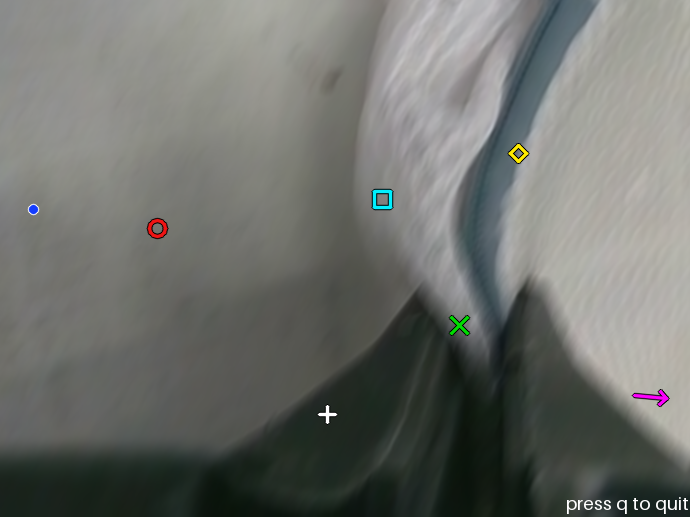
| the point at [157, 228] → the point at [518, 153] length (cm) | 5.2 |
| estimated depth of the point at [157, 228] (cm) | 13.2 |
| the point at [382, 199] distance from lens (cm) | 12.4 |
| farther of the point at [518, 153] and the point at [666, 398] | point at [666, 398] |
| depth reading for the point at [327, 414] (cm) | 9.1 |
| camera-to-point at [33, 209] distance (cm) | 12.2 |
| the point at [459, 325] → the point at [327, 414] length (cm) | 3.2 |
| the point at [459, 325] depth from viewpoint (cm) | 11.8 |
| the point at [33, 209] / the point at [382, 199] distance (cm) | 4.5 |
